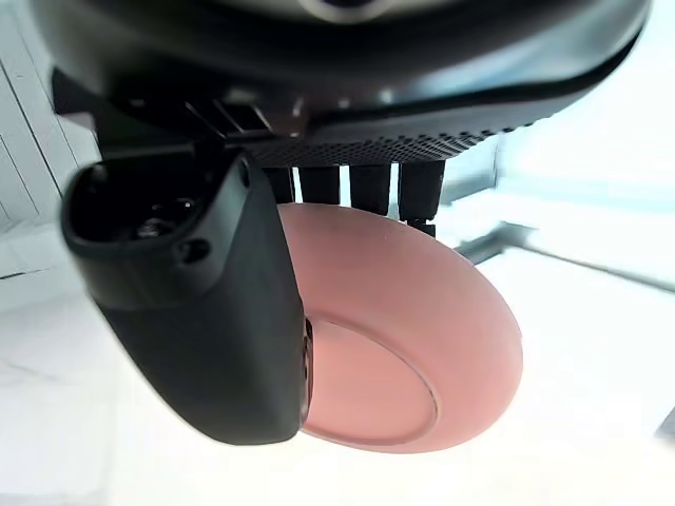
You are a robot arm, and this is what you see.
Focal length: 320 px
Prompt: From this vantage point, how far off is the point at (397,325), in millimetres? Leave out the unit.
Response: 100

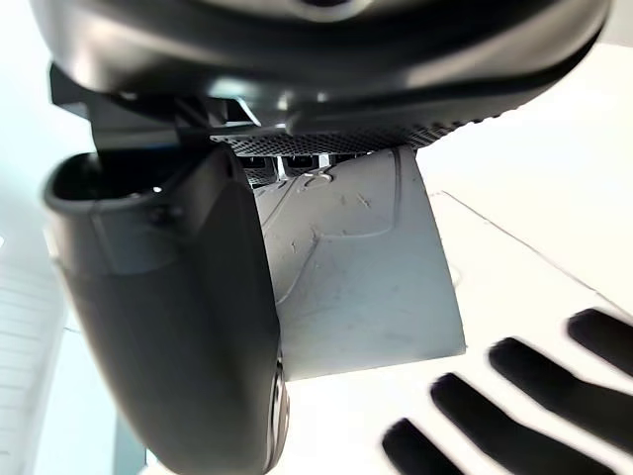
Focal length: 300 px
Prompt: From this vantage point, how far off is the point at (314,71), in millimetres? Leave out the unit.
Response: 44

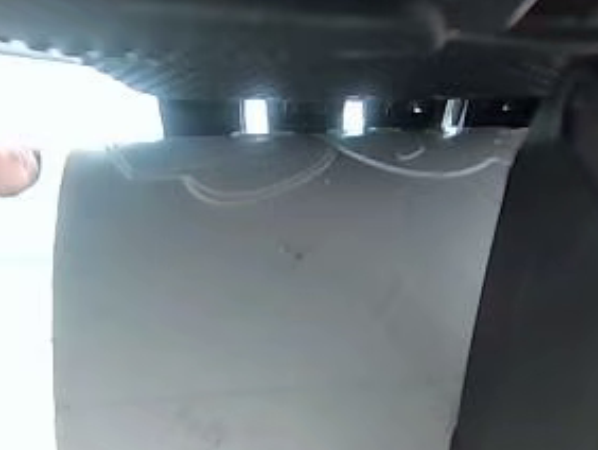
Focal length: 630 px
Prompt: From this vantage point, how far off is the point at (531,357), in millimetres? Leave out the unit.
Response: 60

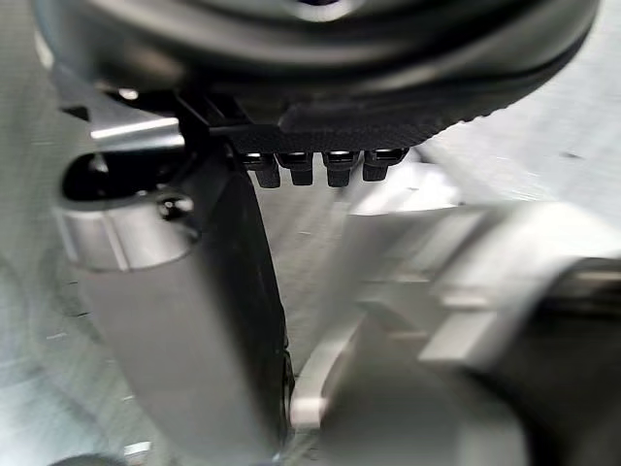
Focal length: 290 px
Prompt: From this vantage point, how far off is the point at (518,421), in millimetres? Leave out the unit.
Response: 79

